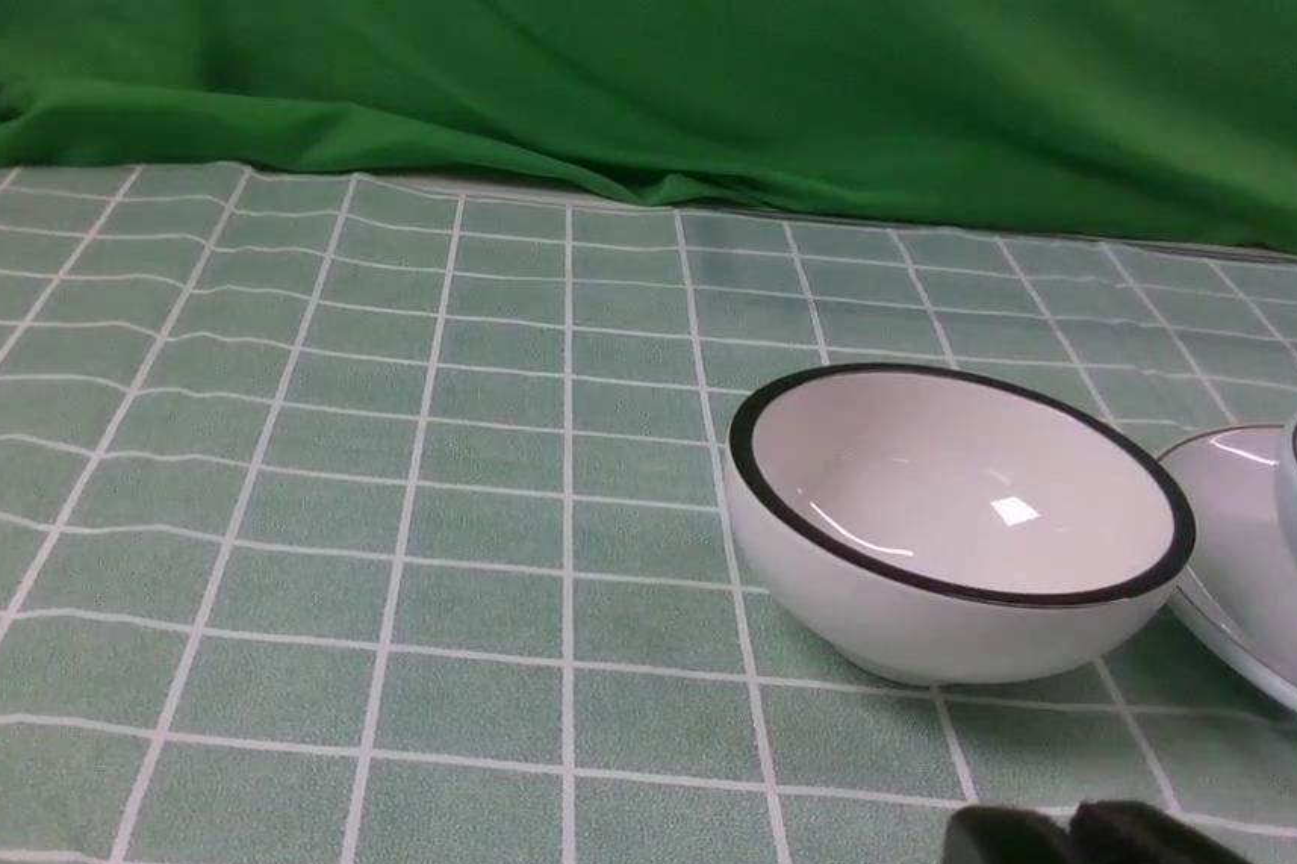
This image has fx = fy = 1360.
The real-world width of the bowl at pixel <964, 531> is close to 0.11 metres.
